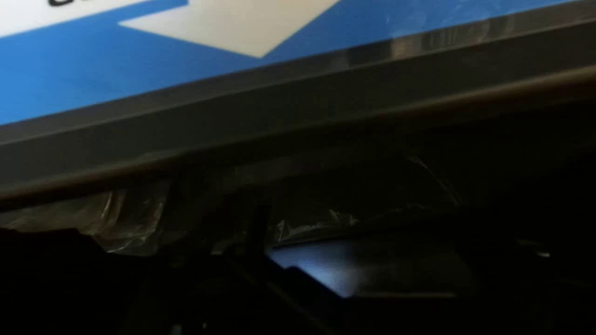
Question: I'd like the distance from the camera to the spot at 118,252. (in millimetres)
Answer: Approximately 288 mm.

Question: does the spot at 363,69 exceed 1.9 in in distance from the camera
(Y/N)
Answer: Y.

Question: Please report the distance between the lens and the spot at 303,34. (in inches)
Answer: Approximately 4.3 in.

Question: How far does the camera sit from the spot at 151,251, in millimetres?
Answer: Approximately 328 mm.

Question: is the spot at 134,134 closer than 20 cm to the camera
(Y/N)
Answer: Y.

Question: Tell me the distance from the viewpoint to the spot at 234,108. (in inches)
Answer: Approximately 4.2 in.

